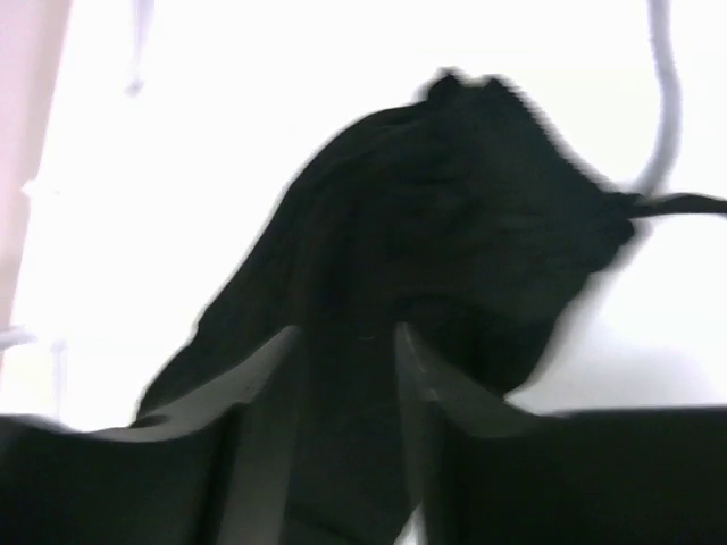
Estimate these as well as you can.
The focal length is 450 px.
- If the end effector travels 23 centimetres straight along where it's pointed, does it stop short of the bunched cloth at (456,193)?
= no
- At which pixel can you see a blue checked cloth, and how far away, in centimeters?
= no blue checked cloth in view
